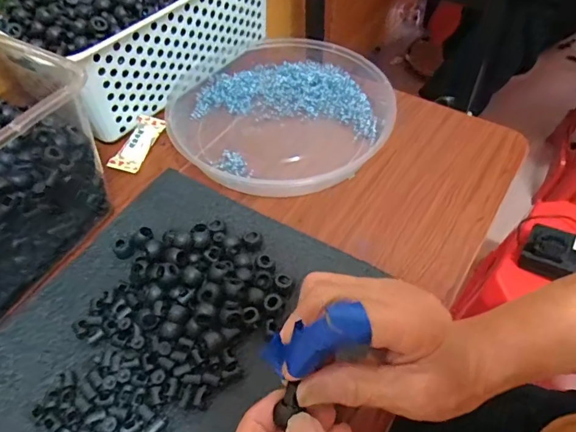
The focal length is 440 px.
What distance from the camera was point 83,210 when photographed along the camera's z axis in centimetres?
38.6

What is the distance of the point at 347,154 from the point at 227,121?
14.0cm

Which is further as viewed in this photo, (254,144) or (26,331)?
(254,144)

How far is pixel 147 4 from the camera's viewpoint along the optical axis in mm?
443

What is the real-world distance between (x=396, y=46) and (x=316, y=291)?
4.662 feet

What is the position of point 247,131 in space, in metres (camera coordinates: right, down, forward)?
(-0.045, -0.093, 0.488)

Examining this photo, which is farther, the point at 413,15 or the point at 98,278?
the point at 413,15

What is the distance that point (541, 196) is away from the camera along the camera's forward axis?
103.1 centimetres

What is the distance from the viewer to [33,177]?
341mm

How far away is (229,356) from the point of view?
0.314 m

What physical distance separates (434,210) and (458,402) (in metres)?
0.219

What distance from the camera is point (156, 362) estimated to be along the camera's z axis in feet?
1.026

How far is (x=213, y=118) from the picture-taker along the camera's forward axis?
50.0 centimetres

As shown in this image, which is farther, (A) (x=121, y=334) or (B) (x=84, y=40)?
(B) (x=84, y=40)

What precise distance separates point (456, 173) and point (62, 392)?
0.388 meters

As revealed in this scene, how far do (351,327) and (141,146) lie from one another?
1.119 feet

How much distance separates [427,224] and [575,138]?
1.107m

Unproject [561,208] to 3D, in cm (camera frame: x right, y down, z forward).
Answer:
(45.0, -1.3, 72.6)

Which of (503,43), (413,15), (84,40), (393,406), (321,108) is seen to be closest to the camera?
(393,406)

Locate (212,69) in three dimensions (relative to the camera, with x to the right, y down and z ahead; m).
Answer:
(-0.094, -0.180, 0.544)

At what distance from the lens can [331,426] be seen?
245mm

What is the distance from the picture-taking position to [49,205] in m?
0.349

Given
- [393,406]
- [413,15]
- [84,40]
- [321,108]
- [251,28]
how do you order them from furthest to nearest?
[413,15] → [251,28] → [321,108] → [84,40] → [393,406]
